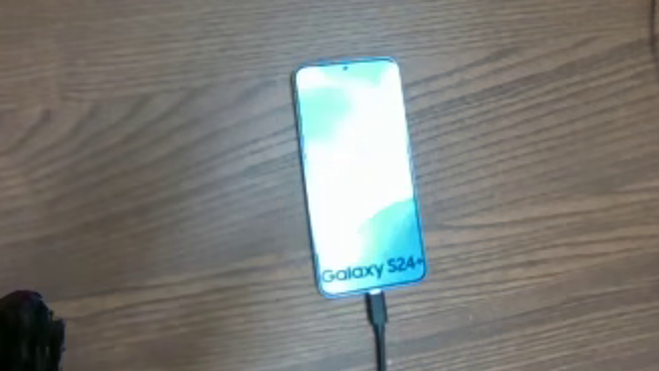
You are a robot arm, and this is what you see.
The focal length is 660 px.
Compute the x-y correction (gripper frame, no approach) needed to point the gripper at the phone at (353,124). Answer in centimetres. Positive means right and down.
(-1.5, 14.6)
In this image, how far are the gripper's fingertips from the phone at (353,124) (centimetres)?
36.4
